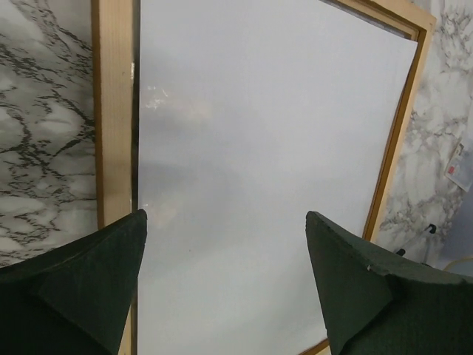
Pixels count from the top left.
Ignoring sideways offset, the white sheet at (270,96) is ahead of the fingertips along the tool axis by 4.7 inches.
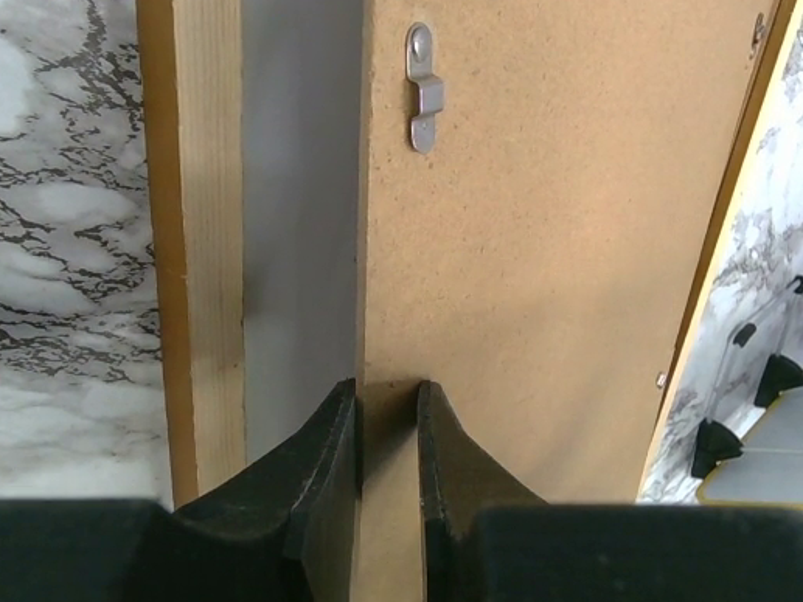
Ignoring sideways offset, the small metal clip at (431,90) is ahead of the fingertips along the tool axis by 1.2 inches.
